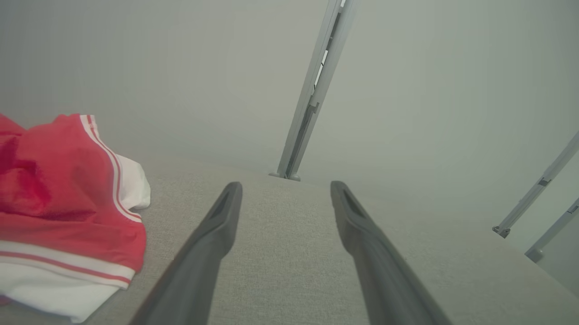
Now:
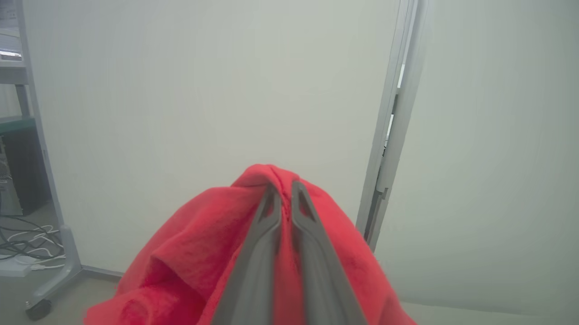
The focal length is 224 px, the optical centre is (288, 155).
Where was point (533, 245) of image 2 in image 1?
[420, 165]
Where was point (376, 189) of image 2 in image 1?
[309, 104]
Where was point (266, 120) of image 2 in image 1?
[215, 15]
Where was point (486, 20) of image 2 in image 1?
out of view
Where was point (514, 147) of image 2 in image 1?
[420, 81]
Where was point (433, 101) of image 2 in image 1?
[367, 28]
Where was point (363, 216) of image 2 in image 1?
[296, 127]
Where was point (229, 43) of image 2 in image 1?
out of view
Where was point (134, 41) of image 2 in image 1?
out of view
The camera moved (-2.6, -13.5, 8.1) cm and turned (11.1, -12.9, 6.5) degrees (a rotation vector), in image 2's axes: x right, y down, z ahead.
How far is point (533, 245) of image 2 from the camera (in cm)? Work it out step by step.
Same point in image 1: (420, 165)
Lens distortion: too large to triangulate
Estimated depth ≈ 57.1 cm
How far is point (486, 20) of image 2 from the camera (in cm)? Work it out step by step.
Same point in image 1: out of view, so can't triangulate
Estimated depth ≈ 45.9 cm
